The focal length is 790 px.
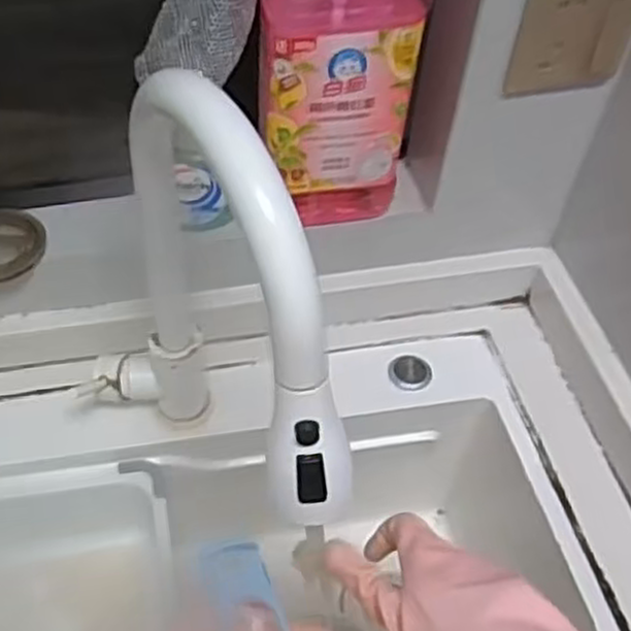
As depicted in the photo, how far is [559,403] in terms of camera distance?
0.74m

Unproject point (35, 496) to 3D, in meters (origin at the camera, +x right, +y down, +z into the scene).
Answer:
(-0.274, 0.177, 0.734)

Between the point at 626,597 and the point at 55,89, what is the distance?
2.101ft

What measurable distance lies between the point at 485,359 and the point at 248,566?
359 mm

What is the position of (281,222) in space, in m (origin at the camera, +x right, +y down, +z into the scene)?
(-0.017, -0.042, 0.367)

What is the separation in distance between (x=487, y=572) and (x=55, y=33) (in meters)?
0.54

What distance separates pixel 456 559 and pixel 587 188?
0.41 m

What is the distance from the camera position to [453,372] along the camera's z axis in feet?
2.46

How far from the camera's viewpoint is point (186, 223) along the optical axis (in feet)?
1.76

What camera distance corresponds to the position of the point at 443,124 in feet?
2.19

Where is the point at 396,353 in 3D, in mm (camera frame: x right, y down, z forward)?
(73, 37, 761)

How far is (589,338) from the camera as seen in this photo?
72.0 cm

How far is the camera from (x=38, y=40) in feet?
2.17

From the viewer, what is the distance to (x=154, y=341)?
2.086 ft

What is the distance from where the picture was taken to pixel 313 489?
0.43 m

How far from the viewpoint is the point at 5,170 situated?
0.69 m

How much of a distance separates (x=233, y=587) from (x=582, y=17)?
464mm

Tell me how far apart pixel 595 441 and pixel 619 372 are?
0.208 ft
